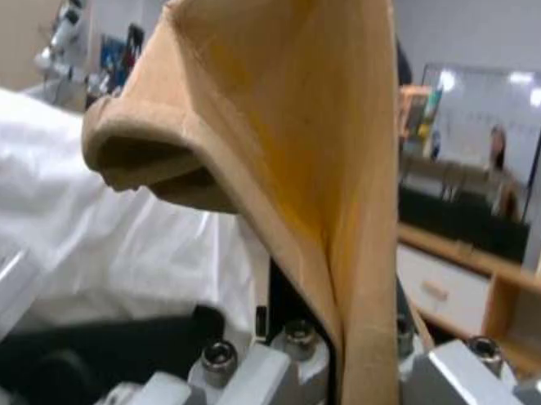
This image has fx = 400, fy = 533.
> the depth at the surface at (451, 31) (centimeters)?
481.4 centimeters
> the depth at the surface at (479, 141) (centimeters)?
287.3 centimeters
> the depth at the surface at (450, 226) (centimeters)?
196.6 centimeters
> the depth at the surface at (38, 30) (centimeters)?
297.6 centimeters
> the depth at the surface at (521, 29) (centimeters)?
426.0 centimeters
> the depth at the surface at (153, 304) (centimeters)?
63.6 centimeters
